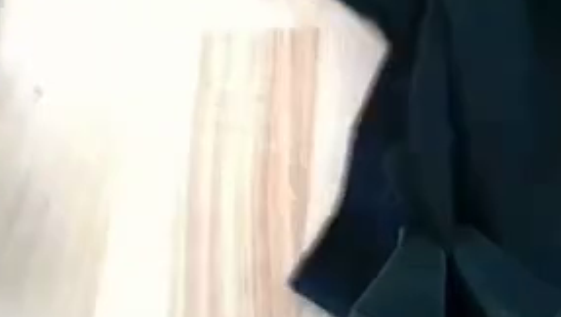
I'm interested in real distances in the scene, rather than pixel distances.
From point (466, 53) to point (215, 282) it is 3 inches.
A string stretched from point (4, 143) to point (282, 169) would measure 3 inches.
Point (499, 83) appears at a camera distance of 6 inches.
